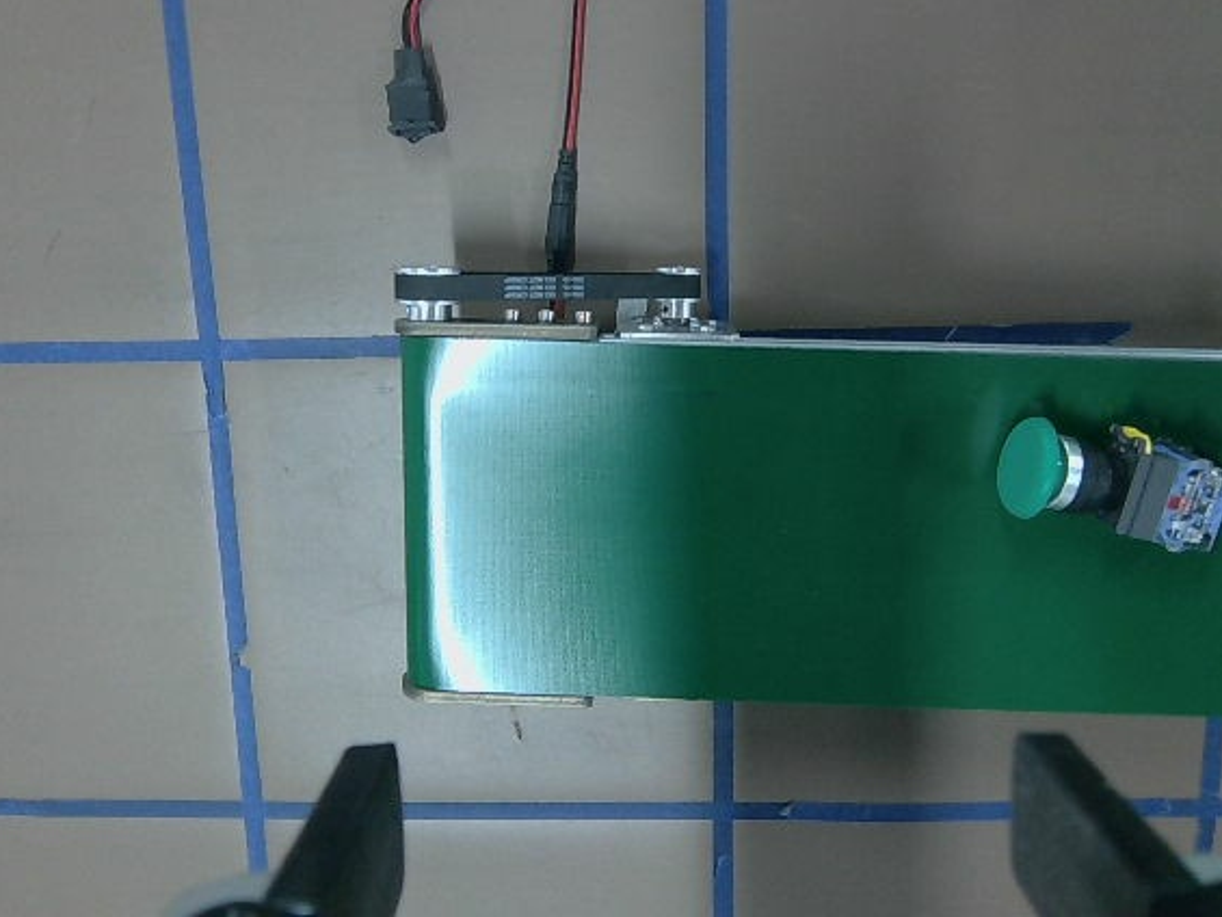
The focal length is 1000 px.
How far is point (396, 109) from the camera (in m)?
0.437
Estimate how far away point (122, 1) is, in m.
0.448
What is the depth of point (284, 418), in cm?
48.0
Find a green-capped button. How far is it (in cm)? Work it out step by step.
Location: (1034, 453)
Opposite edges: (1031, 418), (1031, 517)
Size in pixels = 517 - 418 = 99 px
Actual size ≈ 3.8 cm
Distance = focal length · actual size / size in pixels = 1000 · 3.8 / 99 = 38.4 cm
